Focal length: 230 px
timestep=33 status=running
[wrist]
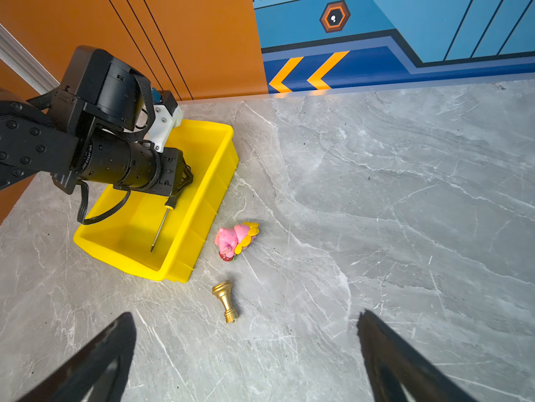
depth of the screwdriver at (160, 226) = 0.369 m
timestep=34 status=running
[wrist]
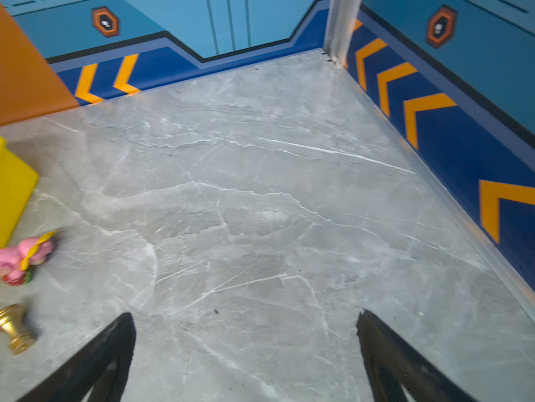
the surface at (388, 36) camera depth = 0.402 m
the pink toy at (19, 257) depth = 0.241 m
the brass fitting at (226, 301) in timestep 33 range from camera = 0.295 m
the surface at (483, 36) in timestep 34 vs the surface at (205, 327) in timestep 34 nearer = The surface at (205, 327) in timestep 34
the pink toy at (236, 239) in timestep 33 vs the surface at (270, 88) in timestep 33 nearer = The pink toy at (236, 239) in timestep 33
